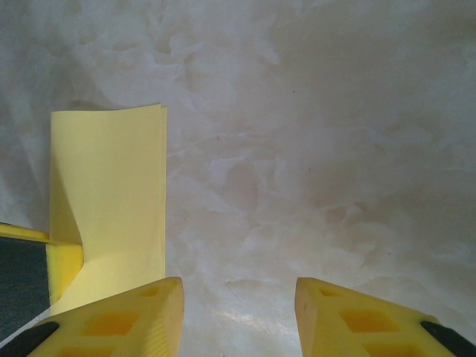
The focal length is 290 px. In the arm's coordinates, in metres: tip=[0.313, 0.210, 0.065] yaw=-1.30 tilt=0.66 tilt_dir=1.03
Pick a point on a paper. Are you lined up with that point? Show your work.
Paper: at (109, 155)
Where the gripper would land if it went straight down: (292, 255)
Offset right in the image ≈ -0.126 m
Offset up in the image ≈ 0.055 m
Image right, in the arm's axes = (cos(yaw), sin(yaw)) = (cos(-1.30), sin(-1.30)) = (0.267, -0.964)
Image up, in the arm's axes = (-sin(yaw), cos(yaw)) = (0.964, 0.267)
Move = offset right × image right + offset up × image up = -0.126 × (0.267, -0.964) + 0.055 × (0.964, 0.267) = (0.019, 0.136) m
New position = tip + move = (0.313, 0.210) + (0.019, 0.136) = (0.332, 0.346) m
Distance to move = √(0.019² + 0.136²) = 0.137 m
Lined up (within 0.02 m)? 0.137 ≥ 0.02, so no
